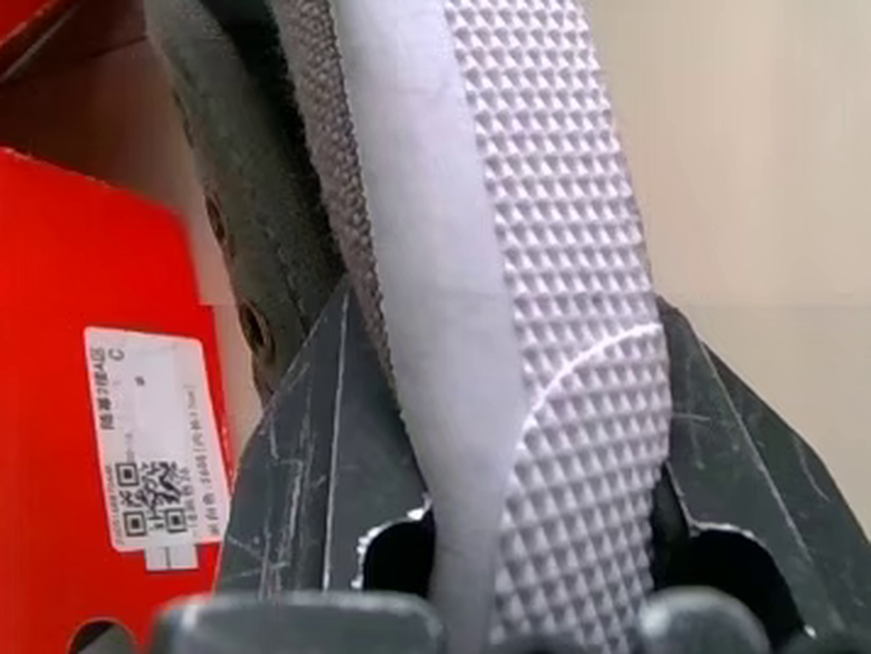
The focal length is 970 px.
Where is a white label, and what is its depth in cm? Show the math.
Position in the image: (157, 435)
Opposite edges: (147, 335), (175, 568)
Span in the image = sqrt((175 - 147)^2 + (568 - 335)^2) = 235 px
Physical span ≈ 5.8 cm
Distance from the camera = focal length * physical span / span in the image = 970 * 5.8 / 235 = 23.9 cm
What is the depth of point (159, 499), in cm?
23.3
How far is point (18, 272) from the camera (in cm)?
22.7
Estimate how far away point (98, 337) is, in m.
0.237
